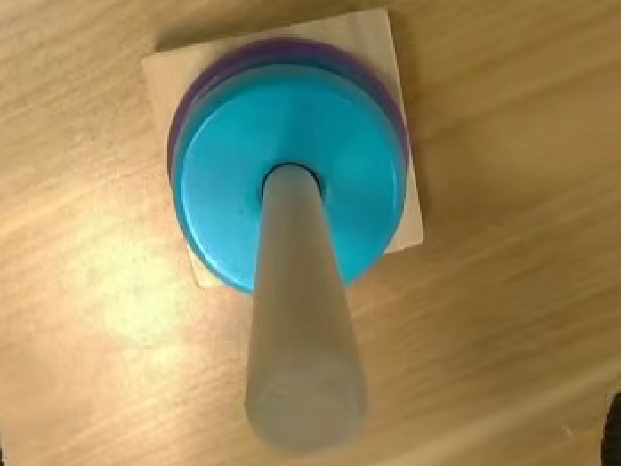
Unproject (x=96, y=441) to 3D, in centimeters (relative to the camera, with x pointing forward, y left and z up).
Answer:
(28.9, 8.8, -8.6)

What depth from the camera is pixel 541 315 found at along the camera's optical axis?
28.2cm

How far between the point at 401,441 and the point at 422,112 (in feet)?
0.452

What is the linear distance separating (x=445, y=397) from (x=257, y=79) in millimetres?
169

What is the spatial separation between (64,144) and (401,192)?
13.1cm

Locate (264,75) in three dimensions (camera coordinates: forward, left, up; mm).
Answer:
(182, 12, 42)

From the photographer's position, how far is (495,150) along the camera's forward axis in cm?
26.1

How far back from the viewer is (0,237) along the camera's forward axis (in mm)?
261

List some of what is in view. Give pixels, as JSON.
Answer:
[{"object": "light blue ring", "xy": [363, 168]}, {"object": "purple ring", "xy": [381, 88]}, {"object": "grey peg", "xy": [306, 354]}]

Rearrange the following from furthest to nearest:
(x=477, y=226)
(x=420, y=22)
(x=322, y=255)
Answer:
(x=477, y=226)
(x=420, y=22)
(x=322, y=255)

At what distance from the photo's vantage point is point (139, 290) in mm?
270

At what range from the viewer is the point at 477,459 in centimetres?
30.0

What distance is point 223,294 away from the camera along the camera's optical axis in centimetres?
27.2

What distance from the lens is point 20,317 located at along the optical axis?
0.889 ft

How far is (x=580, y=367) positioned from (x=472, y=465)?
0.202 feet

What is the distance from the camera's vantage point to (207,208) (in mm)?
185

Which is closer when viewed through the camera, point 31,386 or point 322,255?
point 322,255

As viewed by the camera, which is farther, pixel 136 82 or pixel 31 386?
pixel 31 386
